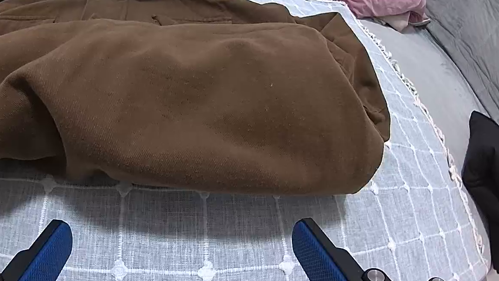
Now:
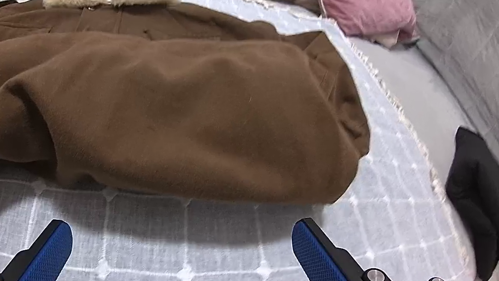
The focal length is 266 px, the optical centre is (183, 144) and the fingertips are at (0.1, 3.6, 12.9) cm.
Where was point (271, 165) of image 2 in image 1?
[295, 155]
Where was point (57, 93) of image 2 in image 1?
[63, 85]
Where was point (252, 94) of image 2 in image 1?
[273, 79]
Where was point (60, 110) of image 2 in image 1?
[67, 103]
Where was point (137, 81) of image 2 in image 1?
[149, 68]
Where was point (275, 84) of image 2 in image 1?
[297, 66]
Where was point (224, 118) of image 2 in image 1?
[244, 106]
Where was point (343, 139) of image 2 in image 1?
[369, 125]
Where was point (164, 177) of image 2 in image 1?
[183, 170]
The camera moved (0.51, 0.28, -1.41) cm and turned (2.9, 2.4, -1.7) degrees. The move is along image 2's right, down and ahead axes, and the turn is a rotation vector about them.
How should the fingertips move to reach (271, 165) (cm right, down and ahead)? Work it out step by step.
Match in image 1: (295, 155)
Lens distortion: too large to triangulate
Depth by eye ~ 20.2 cm
Right of the camera ~ 7.0 cm
Down from the camera ~ 1.7 cm
Offset = (right, down, depth) - fingertips = (7.0, 1.7, 20.2) - (0.1, 3.6, 12.9) = (6.9, -1.9, 7.3) cm
Between the fingers? no
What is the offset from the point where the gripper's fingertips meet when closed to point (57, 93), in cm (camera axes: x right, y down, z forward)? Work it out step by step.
Match in image 1: (63, 85)
Lens distortion: too large to triangulate
Depth by eye ~ 17.2 cm
Right of the camera ~ -8.9 cm
Down from the camera ~ -3.6 cm
Offset = (right, down, depth) - fingertips = (-8.9, -3.6, 17.2) - (0.1, 3.6, 12.9) = (-9.0, -7.2, 4.3) cm
Between the fingers? no
